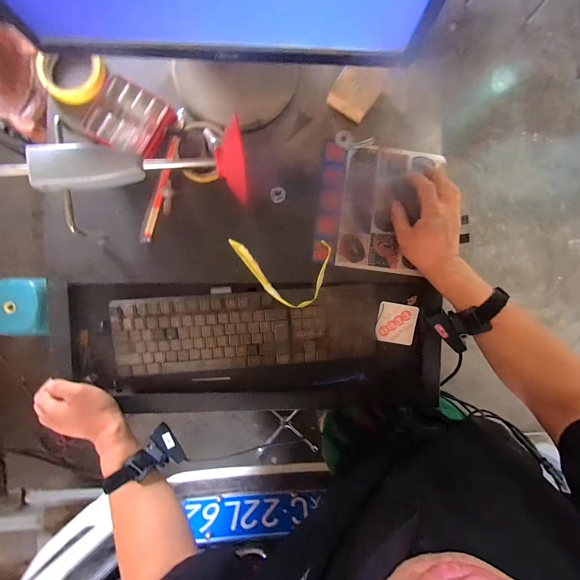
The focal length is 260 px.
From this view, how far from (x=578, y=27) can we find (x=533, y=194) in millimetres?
1045

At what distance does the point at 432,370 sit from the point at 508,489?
17.8 cm

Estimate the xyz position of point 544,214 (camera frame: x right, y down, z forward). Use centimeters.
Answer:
(141.0, -41.6, 141.8)

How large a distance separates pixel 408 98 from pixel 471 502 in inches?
25.62

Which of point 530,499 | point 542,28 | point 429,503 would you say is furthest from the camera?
point 542,28

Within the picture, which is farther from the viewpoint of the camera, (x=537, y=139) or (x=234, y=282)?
(x=537, y=139)

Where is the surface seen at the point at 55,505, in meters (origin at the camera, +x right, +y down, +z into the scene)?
(-1.059, 0.975, 1.153)

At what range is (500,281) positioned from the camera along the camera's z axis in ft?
4.334

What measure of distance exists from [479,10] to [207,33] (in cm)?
188.1

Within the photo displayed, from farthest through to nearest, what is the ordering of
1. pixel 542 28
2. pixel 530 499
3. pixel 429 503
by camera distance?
pixel 542 28, pixel 429 503, pixel 530 499

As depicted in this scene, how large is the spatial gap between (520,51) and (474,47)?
9.58 inches

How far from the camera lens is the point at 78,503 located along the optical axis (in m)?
1.221

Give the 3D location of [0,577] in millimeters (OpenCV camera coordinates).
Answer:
(-1455, 1442, 1282)

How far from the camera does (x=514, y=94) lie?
158.5cm

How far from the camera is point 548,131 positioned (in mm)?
1435

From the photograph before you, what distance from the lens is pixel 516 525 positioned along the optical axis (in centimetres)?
34.6

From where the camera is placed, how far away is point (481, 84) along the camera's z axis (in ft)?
4.884

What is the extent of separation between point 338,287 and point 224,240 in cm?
20.8

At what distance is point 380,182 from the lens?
430 millimetres

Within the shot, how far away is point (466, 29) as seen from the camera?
1422 mm

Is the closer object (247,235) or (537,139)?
(247,235)

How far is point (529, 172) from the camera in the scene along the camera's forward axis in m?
1.485

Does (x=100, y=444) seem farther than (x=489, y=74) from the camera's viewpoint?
No
